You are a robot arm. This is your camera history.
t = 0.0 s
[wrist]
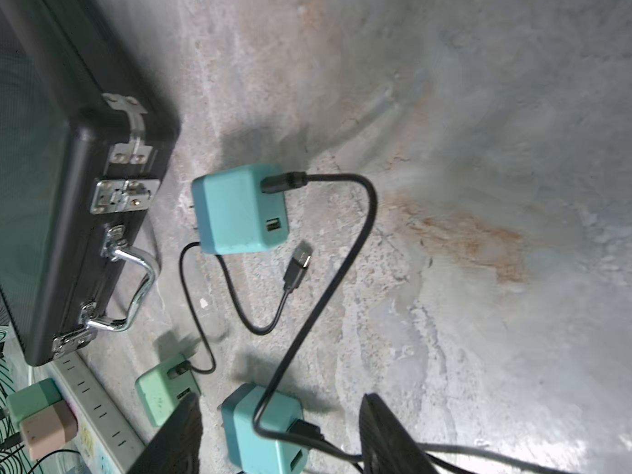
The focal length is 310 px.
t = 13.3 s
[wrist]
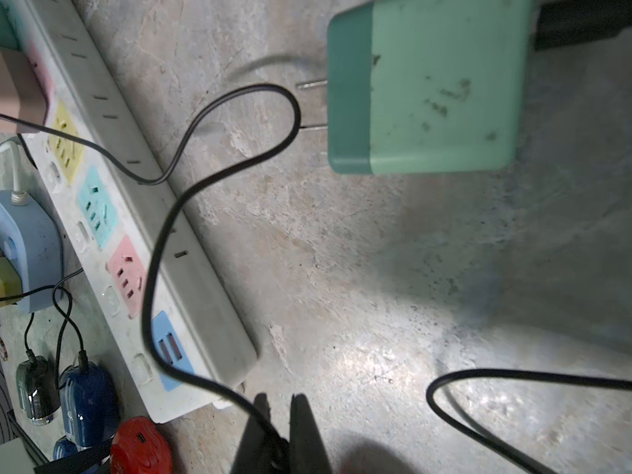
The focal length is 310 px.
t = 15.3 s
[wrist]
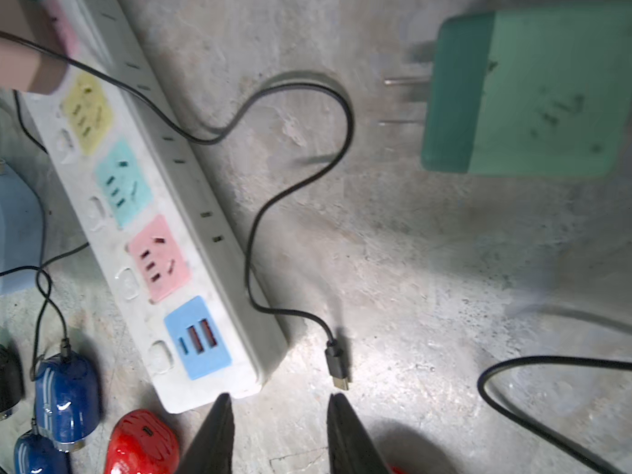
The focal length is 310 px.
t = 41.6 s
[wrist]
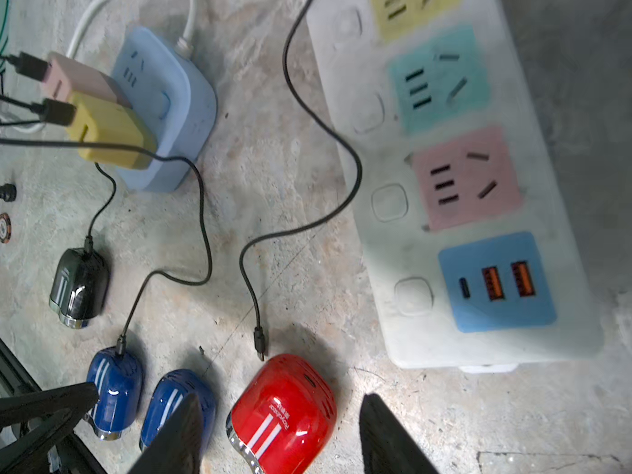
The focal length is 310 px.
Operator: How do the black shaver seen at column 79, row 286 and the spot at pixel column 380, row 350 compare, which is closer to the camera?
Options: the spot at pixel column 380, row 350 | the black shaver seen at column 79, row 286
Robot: the spot at pixel column 380, row 350
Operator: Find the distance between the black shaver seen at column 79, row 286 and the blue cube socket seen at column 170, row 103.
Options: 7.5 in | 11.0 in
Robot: 7.5 in
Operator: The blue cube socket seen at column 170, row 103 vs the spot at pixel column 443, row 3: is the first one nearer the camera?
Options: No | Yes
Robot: No
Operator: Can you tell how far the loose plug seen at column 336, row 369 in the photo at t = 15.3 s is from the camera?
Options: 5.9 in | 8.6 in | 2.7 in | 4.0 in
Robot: 5.9 in
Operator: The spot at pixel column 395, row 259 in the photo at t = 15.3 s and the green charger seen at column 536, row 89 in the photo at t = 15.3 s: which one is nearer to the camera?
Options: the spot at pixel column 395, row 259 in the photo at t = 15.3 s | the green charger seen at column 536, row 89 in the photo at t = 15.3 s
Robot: the green charger seen at column 536, row 89 in the photo at t = 15.3 s
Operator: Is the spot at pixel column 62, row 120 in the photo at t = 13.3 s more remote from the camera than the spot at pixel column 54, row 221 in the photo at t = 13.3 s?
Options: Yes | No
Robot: No
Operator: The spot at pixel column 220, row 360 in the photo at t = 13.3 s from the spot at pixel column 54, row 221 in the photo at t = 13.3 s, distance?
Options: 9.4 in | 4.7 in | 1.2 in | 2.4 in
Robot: 9.4 in
